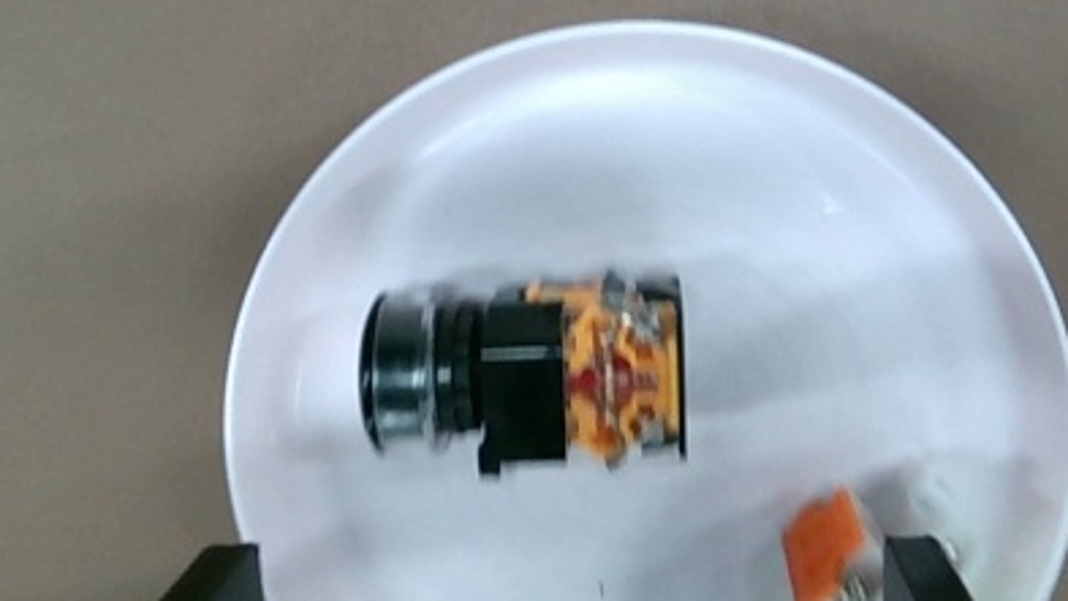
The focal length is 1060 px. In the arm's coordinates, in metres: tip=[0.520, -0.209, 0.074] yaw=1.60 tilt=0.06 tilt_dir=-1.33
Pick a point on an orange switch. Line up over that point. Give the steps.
Orange switch: pixel (531, 373)
Spot straight below the gripper: (601, 435)
Error right in the image ≈ -0.014 m
Error up in the image ≈ 0.013 m
Image right, in the arm's axes = (cos(yaw), sin(yaw)) = (cos(1.60), sin(1.60)) = (-0.029, 1.000)
Image up, in the arm's axes = (-sin(yaw), cos(yaw)) = (-1.000, -0.029)
Move = error right * image right + error up * image up = -0.014 * (-0.029, 1.000) + 0.013 * (-1.000, -0.029) = (-0.013, -0.014) m
Target = tip + move = (0.520, -0.209) + (-0.013, -0.014) = (0.507, -0.223) m
Distance to move = sqrt((-0.013)^2 + (-0.014)^2) = 0.019 m
Already lined up (within 0.02 m)? 0.019 < 0.02, so yes
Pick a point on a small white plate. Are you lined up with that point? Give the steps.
Small white plate: pixel (664, 172)
Spot straight below the gripper: (601, 435)
Error right in the image ≈ 0.012 m
Error up in the image ≈ 0.051 m
Image right, in the arm's axes = (cos(yaw), sin(yaw)) = (cos(1.60), sin(1.60)) = (-0.029, 1.000)
Image up, in the arm's axes = (-sin(yaw), cos(yaw)) = (-1.000, -0.029)
Move = error right * image right + error up * image up = 0.012 * (-0.029, 1.000) + 0.051 * (-1.000, -0.029) = (-0.051, 0.011) m
Target = tip + move = (0.520, -0.209) + (-0.051, 0.011) = (0.469, -0.198) m
Distance to move = sqrt((-0.051)^2 + 0.011^2) = 0.052 m
Lined up (within 0.02 m)? 0.052 >= 0.02, so no
